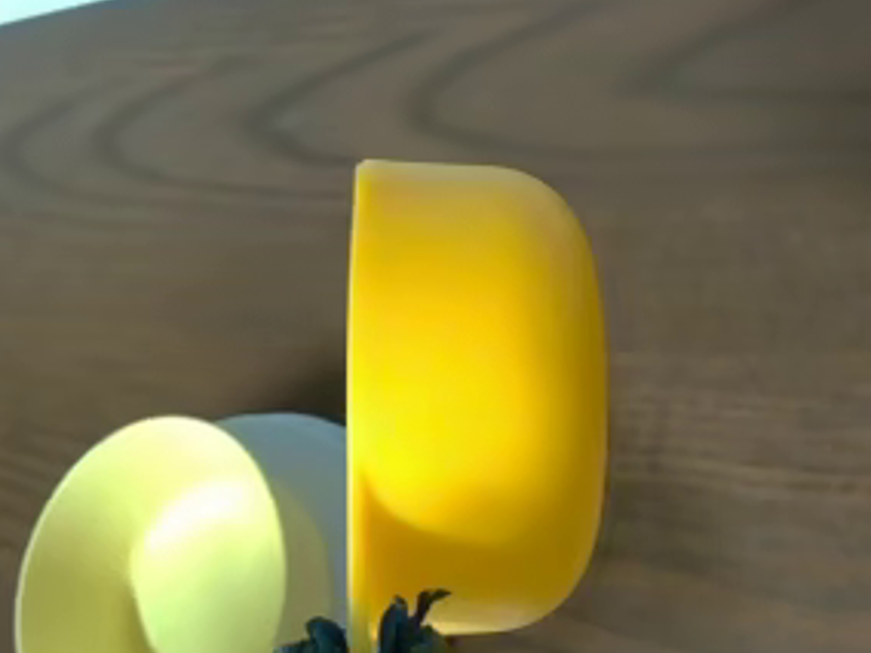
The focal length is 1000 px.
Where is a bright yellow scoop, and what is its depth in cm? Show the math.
Position in the image: (473, 305)
Edge pixels: (476, 167), (476, 630)
Apparent span = 630 − 167 = 463 px
Actual span ≈ 5.5 cm
Depth = focal length × actual span ÷ apparent span = 1000 × 5.5 ÷ 463 = 11.9 cm
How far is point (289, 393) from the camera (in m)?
0.437
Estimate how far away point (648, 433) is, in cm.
35.2
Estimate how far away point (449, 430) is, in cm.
10.7
